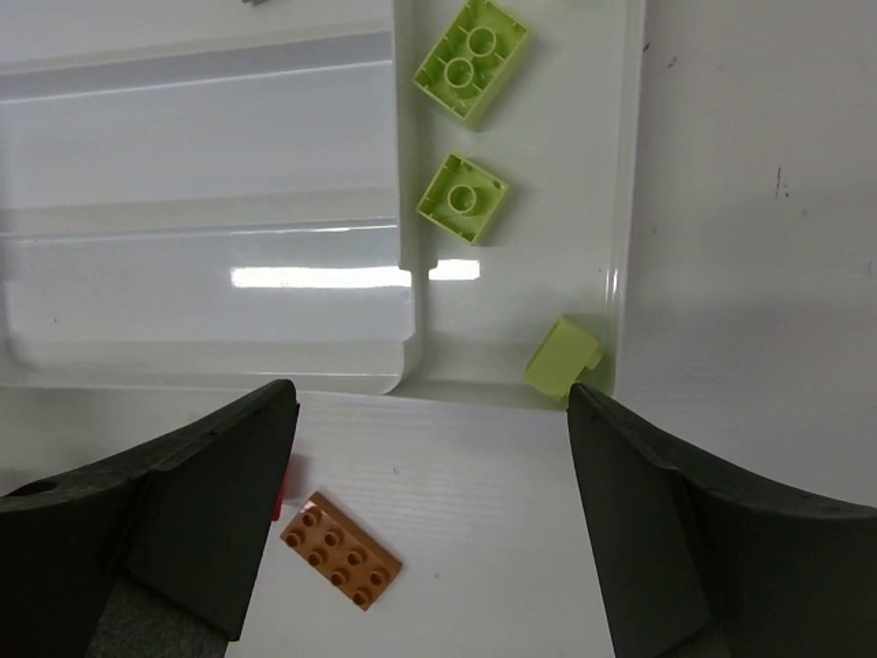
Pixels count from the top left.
If the image is split into two equal columns numbered 0 and 1 from the left, which holds the white tray located at x=217, y=170, column 1 or column 0?
Answer:
column 0
After mirroring the image top-to-bottom, which would appear higher, the orange-brown brick located at x=321, y=533 or the bright green brick located at x=470, y=65?
Answer:
the orange-brown brick
Is more or less of the white tray located at x=217, y=170 found on the photo's right half than on its left half?
Answer:
less
If columns are counted from the image's left edge, is the bright green brick located at x=470, y=65's column number minus the orange-brown brick located at x=321, y=533's negative or positive?
Answer:
positive
Trimming a strip off just one side edge, which side, right or left, would you crop to cut out the orange-brown brick located at x=321, y=533 but keep the bright green brick located at x=470, y=65?
Answer:
left
